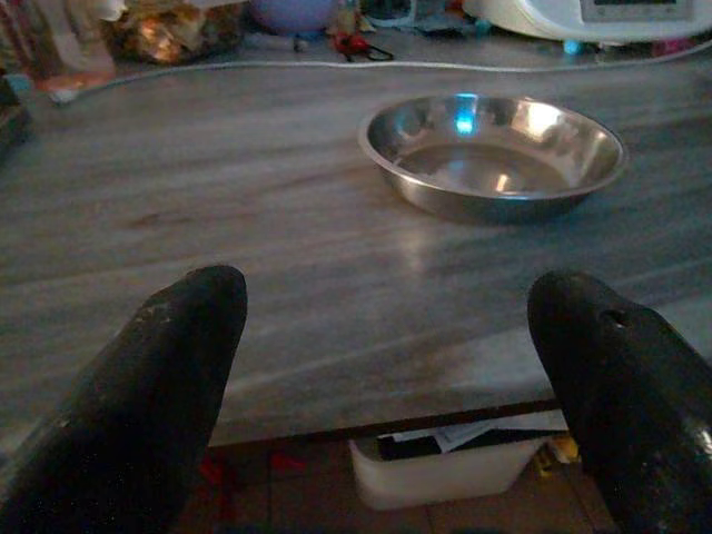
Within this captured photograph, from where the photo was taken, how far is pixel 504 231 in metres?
0.22

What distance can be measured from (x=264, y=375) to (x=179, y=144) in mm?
208

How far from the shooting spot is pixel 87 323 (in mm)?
169

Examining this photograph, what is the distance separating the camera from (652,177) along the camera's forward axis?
0.27 m

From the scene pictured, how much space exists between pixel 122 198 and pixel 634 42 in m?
0.55

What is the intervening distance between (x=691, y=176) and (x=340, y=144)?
217 mm

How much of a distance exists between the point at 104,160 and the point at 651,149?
356mm

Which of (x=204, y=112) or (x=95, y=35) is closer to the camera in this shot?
(x=204, y=112)

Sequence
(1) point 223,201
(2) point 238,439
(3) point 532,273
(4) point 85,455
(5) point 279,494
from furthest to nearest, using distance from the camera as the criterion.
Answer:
(5) point 279,494 > (1) point 223,201 > (3) point 532,273 > (2) point 238,439 > (4) point 85,455

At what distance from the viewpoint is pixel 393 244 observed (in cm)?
21.1

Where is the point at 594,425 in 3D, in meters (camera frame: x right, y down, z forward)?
(0.039, 0.026, 0.074)

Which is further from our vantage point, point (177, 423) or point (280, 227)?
point (280, 227)

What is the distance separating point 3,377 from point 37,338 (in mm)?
17

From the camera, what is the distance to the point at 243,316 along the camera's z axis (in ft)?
0.35

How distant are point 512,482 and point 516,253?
0.78 metres

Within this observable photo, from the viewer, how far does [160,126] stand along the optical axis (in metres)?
0.32

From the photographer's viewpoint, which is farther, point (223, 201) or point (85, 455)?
point (223, 201)

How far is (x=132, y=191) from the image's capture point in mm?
249

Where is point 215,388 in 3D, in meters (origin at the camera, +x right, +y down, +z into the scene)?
(-0.027, 0.023, 0.084)

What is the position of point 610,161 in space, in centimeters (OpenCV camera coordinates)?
(12.7, -5.3, 22.7)

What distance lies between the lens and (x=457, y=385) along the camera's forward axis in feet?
0.50

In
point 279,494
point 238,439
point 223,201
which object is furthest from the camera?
point 279,494

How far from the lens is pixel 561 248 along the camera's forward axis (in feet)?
0.69
